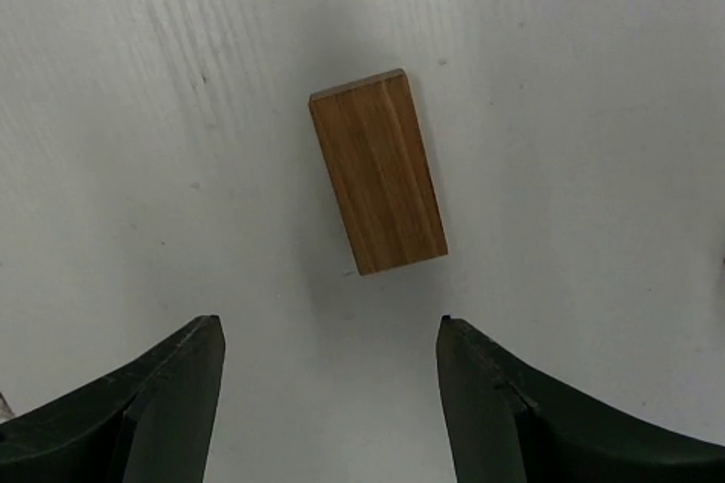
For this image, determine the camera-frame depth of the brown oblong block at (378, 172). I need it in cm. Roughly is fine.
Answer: ~18 centimeters
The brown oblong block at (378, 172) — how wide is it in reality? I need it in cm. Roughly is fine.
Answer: ~3 centimeters
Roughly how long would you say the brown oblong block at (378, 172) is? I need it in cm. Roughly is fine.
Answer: ~6 centimeters
